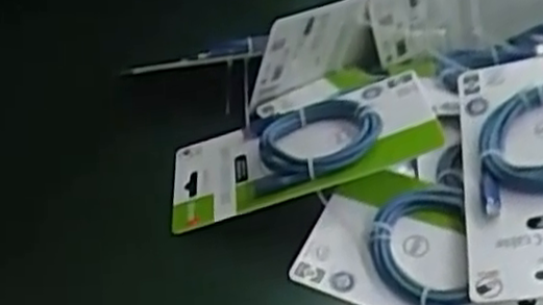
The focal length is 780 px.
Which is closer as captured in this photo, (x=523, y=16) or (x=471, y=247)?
(x=471, y=247)

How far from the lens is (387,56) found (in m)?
0.64

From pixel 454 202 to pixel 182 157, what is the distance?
20.0cm

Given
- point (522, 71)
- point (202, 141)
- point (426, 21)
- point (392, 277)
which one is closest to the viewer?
point (392, 277)

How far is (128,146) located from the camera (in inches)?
22.75

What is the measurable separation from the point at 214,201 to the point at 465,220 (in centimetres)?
15.7

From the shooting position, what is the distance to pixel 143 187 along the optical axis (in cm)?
64.6

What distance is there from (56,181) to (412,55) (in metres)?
0.30

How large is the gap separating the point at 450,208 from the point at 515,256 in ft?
0.19

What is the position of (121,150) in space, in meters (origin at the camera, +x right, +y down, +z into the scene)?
(-0.115, -0.002, 0.589)

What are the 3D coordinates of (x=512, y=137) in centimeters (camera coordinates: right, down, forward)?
(14.7, -0.9, 48.6)

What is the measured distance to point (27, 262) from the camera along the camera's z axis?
69.2 centimetres

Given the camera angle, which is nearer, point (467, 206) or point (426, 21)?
point (467, 206)

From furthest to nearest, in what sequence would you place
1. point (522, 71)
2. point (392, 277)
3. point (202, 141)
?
point (202, 141)
point (522, 71)
point (392, 277)

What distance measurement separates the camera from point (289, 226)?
0.48m

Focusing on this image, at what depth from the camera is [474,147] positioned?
49.0 cm

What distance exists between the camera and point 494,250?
1.447ft

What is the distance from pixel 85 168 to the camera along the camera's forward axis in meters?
0.60

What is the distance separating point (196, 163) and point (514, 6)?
0.30 m

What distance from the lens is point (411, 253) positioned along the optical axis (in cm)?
46.8

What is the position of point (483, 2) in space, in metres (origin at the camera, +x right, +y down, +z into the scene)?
(0.167, -0.118, 0.633)

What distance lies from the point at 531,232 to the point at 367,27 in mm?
233
